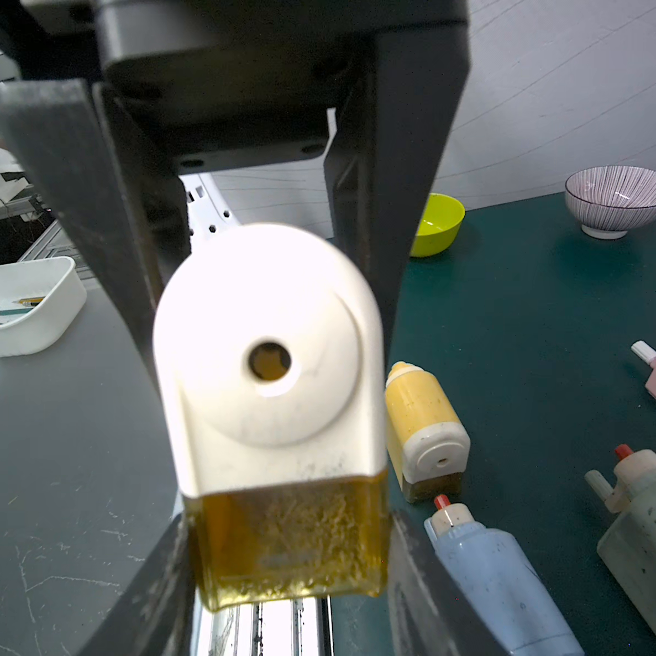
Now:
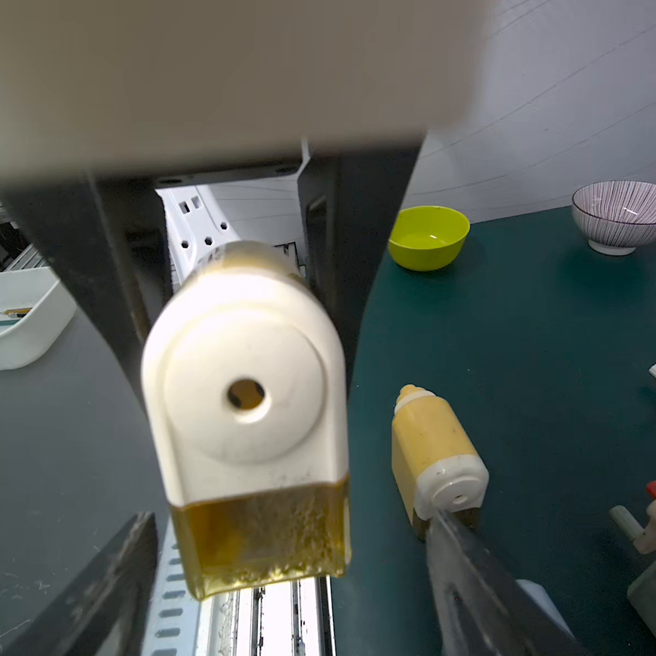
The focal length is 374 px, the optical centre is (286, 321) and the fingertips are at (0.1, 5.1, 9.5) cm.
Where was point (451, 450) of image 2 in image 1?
[435, 418]
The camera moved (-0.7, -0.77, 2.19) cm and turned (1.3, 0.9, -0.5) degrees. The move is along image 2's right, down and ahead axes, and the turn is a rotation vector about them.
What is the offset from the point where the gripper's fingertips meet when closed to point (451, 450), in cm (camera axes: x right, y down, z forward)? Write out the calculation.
In image 1: (435, 418)
Lens distortion: small
With the camera's turn undone = (435, 418) rotated by (-1.3, -0.9, 0.5) degrees = (428, 428)
Shift in x = 428 - 451 = -23 px
Pixels from centre = 428 - 286 = 142 px
Depth = (focal length * move right - pixels from centre * move ahead) / shift = (374 * (-0.7) - 142 * 2.19) / (-23) = (-261.8 - 310.98) / (-23) = -572.78 / (-23) = 24.9 cm
Right of the camera ≈ 11.0 cm
Down from the camera ≈ 8.0 cm
From the fingertips = (right, down, depth) - fingertips = (11.0, 8.0, 24.9) - (0.1, 5.1, 9.5) = (10.9, 2.9, 15.4) cm
Between the fingers? no
